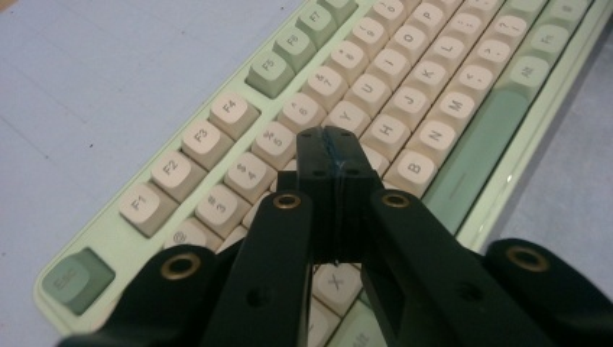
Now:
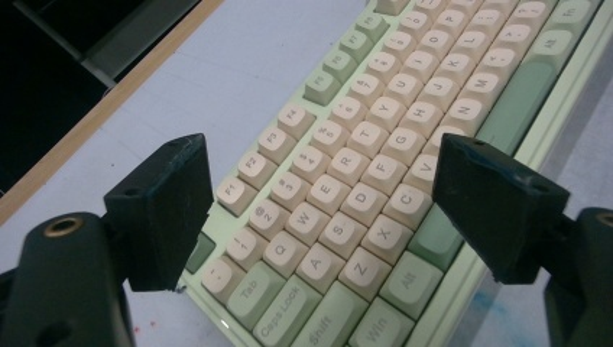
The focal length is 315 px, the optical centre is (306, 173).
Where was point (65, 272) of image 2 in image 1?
on the gripper
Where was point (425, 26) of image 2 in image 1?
[400, 19]
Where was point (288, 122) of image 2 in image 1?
[224, 116]
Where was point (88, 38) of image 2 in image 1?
out of view
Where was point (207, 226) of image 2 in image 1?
[103, 247]
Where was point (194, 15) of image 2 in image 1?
out of view
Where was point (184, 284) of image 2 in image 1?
[65, 327]
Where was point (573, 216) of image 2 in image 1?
hidden
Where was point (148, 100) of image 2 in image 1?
[21, 34]
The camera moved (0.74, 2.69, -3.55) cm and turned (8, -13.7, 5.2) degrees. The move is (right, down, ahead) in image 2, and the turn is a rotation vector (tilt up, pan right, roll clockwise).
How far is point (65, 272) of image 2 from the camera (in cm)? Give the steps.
Same point in image 1: it moves with the camera, so can't triangulate
Depth by eye ≈ 5.7 cm
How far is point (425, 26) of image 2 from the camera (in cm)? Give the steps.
Same point in image 1: (400, 19)
Lens distortion: small
With the camera's turn undone = (400, 19) rotated by (-8, 13.7, -5.2) degrees = (467, 47)
Parallax in x = 467 - 425 = 42 px
Pixels from centre = 467 - 306 = 161 px
Depth = (focal length · move right - pixels from centre · move ahead) / parallax = (315 · 0.74 - 161 · (-3.55)) / 42 = (233.1 - (-571.55)) / 42 = 804.65 / 42 = 19.2 cm
